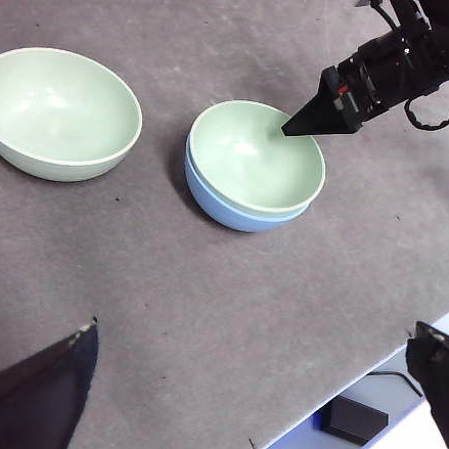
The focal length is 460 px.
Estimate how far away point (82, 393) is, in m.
0.12
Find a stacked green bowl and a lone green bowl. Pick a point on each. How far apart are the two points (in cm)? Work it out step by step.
Stacked green bowl: at (255, 159), depth ≈ 52.2 cm
Lone green bowl: at (54, 107), depth ≈ 45.7 cm
Gap in the image plane ≈ 20.0 cm
Depth gap = 52.2 - 45.7 = 6.5 cm
Total distance = sqrt(gap in the image plane^2 + depth gap^2) = sqrt(20.0^2 + 6.5^2) = 21.0 cm
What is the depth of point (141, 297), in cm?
40.4
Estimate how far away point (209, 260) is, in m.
0.45
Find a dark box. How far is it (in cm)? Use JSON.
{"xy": [357, 419], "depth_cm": 132.1}
